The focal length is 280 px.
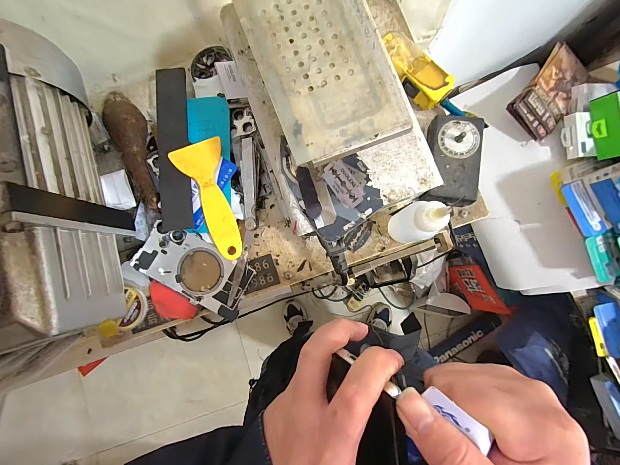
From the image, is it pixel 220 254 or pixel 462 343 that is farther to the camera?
pixel 462 343

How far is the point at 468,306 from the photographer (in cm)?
112.1

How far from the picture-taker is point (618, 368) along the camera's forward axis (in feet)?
2.192

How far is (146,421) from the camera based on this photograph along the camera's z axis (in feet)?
4.324

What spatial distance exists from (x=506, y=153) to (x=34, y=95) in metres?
0.911

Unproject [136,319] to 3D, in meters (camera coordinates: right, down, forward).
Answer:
(-0.197, 0.099, 0.316)

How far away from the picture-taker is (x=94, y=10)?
12.95 inches

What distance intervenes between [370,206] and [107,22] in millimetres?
400

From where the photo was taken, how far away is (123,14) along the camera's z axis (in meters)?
0.342

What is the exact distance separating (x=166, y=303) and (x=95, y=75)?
1.174ft

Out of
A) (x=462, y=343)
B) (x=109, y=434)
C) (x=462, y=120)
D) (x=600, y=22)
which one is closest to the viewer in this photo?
(x=462, y=120)

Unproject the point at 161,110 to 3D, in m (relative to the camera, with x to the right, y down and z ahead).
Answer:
(-0.173, -0.143, 0.324)

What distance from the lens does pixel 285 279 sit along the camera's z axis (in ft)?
1.038

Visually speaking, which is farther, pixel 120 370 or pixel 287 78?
pixel 120 370

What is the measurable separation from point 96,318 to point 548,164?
0.936m

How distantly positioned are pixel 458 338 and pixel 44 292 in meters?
1.415

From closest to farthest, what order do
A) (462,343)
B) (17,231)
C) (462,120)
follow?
(17,231) < (462,120) < (462,343)

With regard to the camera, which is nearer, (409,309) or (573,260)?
(573,260)

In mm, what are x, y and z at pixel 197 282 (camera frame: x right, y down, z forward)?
(-127, 56, 314)

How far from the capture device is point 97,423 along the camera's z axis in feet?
4.387

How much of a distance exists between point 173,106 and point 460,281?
1155mm

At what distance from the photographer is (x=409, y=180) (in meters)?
0.240

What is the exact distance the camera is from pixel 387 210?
31.6 centimetres
